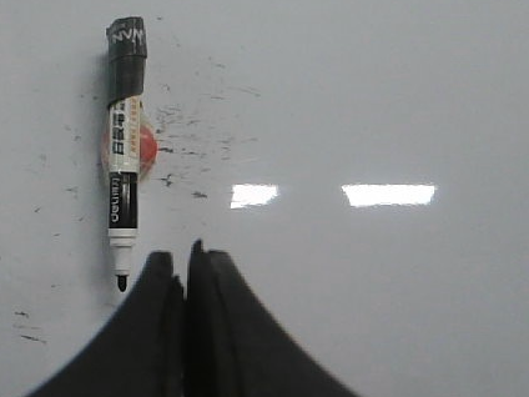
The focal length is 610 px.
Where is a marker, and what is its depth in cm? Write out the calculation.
Position in the image: (125, 33)
Edge pixels: (126, 18), (128, 273)
Apparent span = sqrt((128 - 126)^2 + (273 - 18)^2) = 255 px
Physical span: about 13.0 cm
Depth = focal length * physical span / apparent span = 610 * 13.0 / 255 = 31.1 cm
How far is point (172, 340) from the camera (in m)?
0.09
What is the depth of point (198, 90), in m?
0.34
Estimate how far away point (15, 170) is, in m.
0.33
